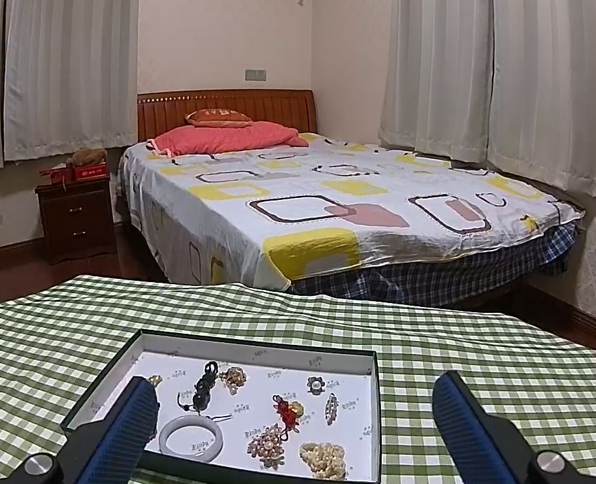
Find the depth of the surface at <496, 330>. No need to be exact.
Approx. 0.6 m

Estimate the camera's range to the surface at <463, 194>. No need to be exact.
Approx. 1.3 m

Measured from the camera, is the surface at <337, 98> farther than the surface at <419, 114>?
Yes

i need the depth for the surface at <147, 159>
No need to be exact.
Approx. 2.0 m

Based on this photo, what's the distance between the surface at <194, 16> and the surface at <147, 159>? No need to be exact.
Approx. 1.3 m

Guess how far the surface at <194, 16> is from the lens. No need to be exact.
Approx. 2.5 m

